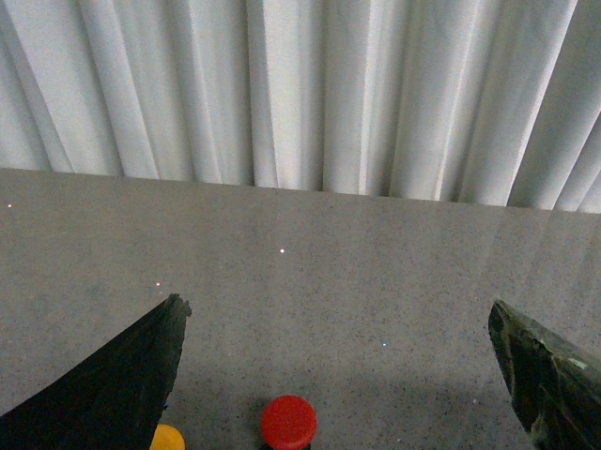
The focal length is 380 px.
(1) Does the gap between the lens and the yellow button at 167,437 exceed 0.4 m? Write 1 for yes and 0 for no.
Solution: 0
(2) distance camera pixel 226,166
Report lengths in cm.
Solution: 73.2 cm.
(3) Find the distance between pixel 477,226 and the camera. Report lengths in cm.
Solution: 60.8 cm.
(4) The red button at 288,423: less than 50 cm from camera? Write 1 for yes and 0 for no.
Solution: 1
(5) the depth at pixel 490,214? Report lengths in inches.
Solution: 25.5 in.
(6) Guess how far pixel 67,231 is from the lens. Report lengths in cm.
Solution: 58.8 cm.
